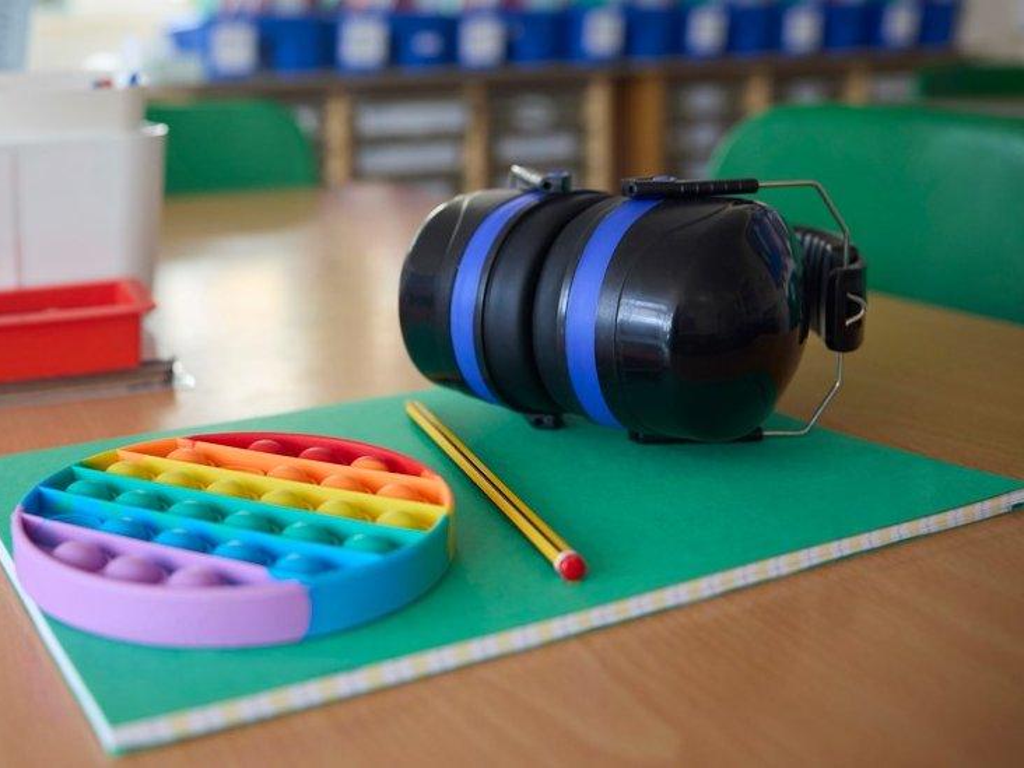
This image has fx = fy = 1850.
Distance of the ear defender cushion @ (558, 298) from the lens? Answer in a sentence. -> Looking through the camera, the ear defender cushion @ (558, 298) is about 24.3 inches away.
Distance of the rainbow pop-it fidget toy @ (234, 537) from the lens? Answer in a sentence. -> Looking through the camera, the rainbow pop-it fidget toy @ (234, 537) is about 21.2 inches away.
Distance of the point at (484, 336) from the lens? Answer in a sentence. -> Looking through the camera, the point at (484, 336) is about 25.4 inches away.
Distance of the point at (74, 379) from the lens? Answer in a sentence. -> Looking through the camera, the point at (74, 379) is about 30.7 inches away.
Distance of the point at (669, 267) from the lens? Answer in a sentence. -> Looking through the camera, the point at (669, 267) is about 23.5 inches away.
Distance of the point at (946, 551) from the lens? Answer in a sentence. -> Looking through the camera, the point at (946, 551) is about 22.5 inches away.
